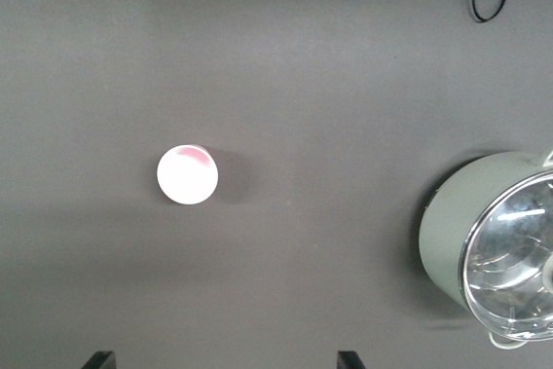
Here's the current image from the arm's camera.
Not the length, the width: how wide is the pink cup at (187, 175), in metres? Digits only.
0.079
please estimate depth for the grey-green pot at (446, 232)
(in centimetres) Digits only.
52.8
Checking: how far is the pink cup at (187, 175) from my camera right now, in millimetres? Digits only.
493
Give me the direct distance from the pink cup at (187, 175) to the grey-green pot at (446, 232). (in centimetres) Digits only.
36.9
